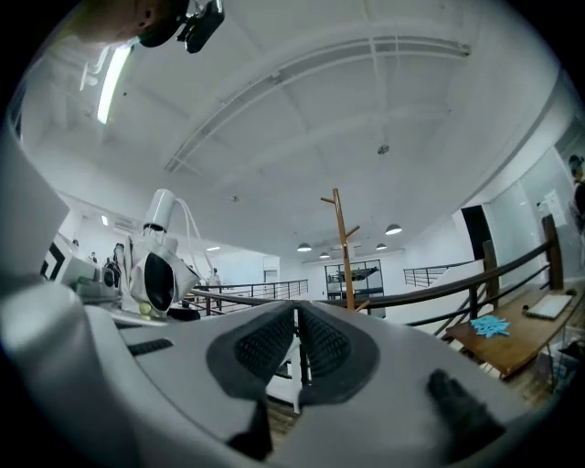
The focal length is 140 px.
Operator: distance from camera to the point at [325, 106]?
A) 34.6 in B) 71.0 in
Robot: B
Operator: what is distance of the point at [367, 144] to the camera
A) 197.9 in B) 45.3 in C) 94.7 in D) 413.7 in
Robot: C
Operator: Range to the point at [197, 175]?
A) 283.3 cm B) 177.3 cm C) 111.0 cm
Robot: A
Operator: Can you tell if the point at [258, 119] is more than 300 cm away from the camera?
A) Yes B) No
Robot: B
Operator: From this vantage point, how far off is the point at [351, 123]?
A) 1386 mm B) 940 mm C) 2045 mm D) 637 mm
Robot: C
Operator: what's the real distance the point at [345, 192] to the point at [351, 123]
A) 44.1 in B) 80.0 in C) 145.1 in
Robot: B
